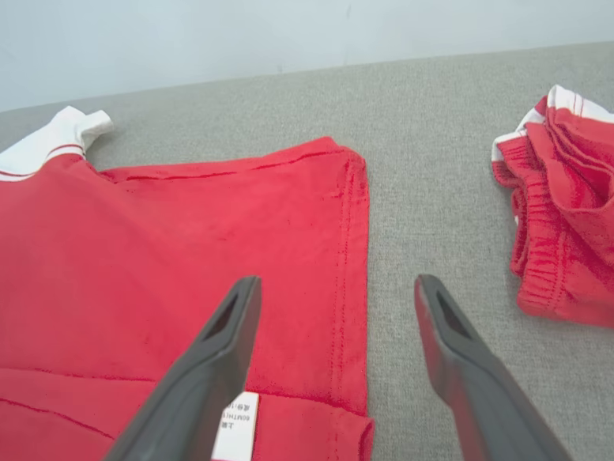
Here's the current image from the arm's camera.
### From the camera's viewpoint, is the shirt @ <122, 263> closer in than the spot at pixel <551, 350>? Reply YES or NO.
NO.

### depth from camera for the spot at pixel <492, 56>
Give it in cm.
Approximately 36.0 cm.

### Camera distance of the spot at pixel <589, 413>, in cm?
The spot at pixel <589, 413> sits about 14.9 cm away.

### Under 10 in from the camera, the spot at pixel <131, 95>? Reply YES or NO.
NO.

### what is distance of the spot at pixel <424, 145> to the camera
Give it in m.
Roughly 0.276 m from the viewpoint.

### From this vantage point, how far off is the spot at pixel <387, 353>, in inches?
It's roughly 7.3 in from the lens.

